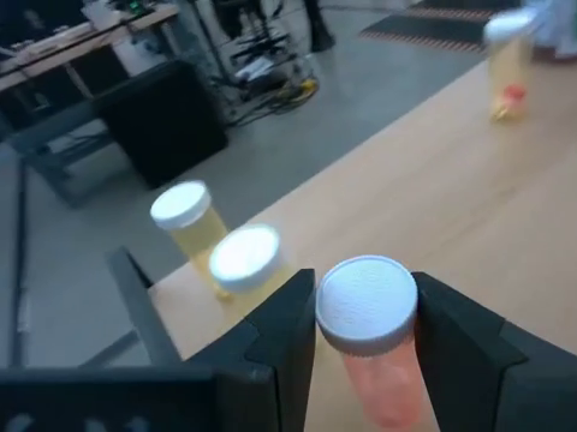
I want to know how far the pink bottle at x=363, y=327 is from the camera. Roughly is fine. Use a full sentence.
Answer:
In this image, the depth of the pink bottle at x=363, y=327 is roughly 0.1 metres.
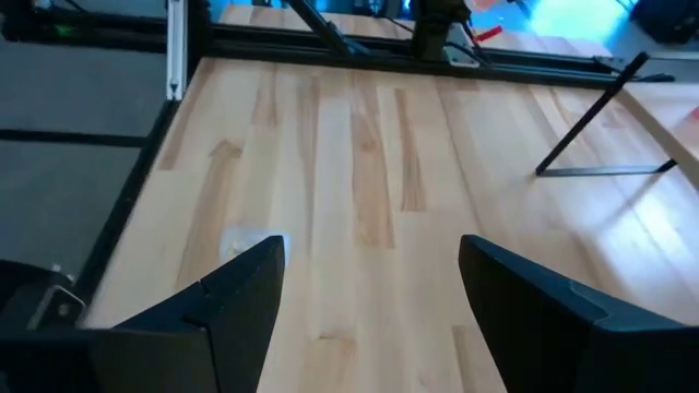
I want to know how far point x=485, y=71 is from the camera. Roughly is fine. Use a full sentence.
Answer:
In this image, the depth of point x=485, y=71 is roughly 0.6 metres.
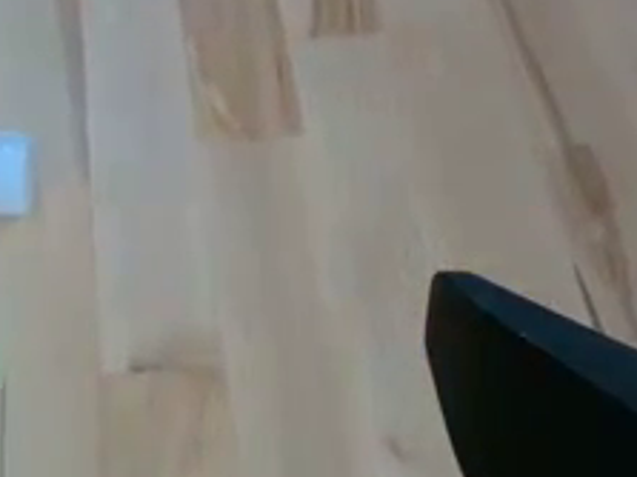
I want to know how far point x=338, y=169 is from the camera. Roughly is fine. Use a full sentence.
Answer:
In this image, the depth of point x=338, y=169 is roughly 0.4 metres.
